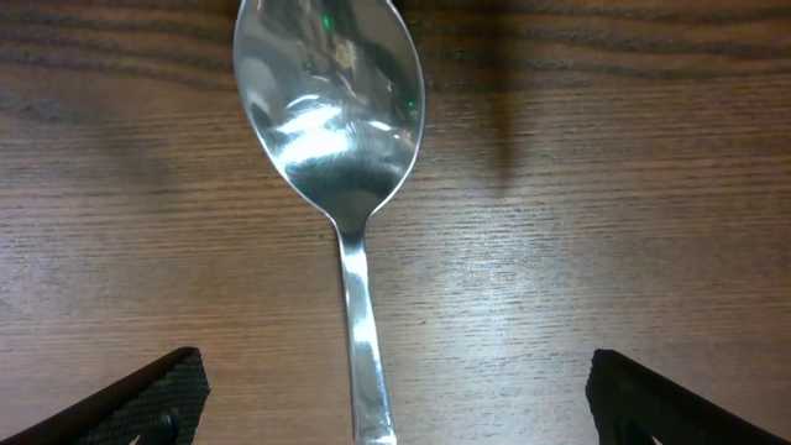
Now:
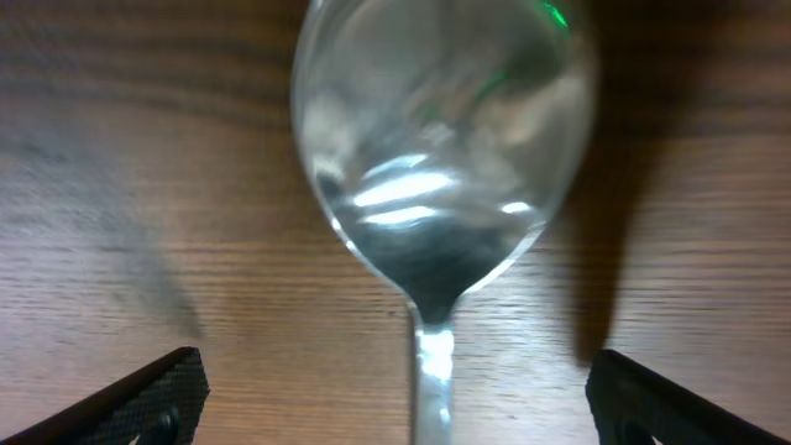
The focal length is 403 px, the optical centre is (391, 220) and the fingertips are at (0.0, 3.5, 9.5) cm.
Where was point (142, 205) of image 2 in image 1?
[122, 155]
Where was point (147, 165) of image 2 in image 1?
[127, 121]
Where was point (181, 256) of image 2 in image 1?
[154, 197]
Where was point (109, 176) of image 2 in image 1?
[96, 132]
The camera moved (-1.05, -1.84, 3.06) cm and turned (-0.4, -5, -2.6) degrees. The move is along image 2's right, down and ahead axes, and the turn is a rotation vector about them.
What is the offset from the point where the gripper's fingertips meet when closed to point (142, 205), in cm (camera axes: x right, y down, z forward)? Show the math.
Same point in image 1: (122, 155)
Lens distortion: small
Corrected for the turn = (122, 155) rotated by (0.4, 5, 2.6) degrees = (173, 145)
Disparity in y = 145 - 205 = -60 px
Pixels from centre = 145 - 220 = -75 px
Depth = (focal length * move down - pixels from centre * move ahead) / disparity = (403 * (-1.84) - (-75) * 3.06) / (-60) = (-741.52 - (-229.5)) / (-60) = -512.02 / (-60) = 8.5 cm
Right of the camera = (x - centre x) * depth / focal length = (142 - 391) * 8.5 / 403 = -5.3 cm
Down from the camera = (y - centre y) * depth / focal length = (205 - 220) * 8.5 / 403 = -0.3 cm
Offset = (right, down, depth) - fingertips = (-5.3, -0.3, 8.5) - (0.0, 3.5, 9.5) = (-5.3, -3.8, -1.0) cm
Between the fingers? no
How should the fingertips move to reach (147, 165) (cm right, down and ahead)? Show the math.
Same point in image 1: (127, 121)
Lens distortion: small
Corrected for the turn = (127, 121) rotated by (0.4, 5, 2.6) degrees = (179, 113)
Disparity in y = 113 - 165 = -52 px
Pixels from centre = 113 - 220 = -107 px
Depth = (focal length * move down - pixels from centre * move ahead) / disparity = (403 * (-1.84) - (-107) * 3.06) / (-52) = (-741.52 - (-327.42)) / (-52) = -414.1 / (-52) = 8.0 cm
Right of the camera = (x - centre x) * depth / focal length = (147 - 391) * 8.0 / 403 = -4.8 cm
Down from the camera = (y - centre y) * depth / focal length = (165 - 220) * 8.0 / 403 = -1.1 cm
Offset = (right, down, depth) - fingertips = (-4.8, -1.1, 8.0) - (0.0, 3.5, 9.5) = (-4.8, -4.6, -1.5) cm
Between the fingers? no
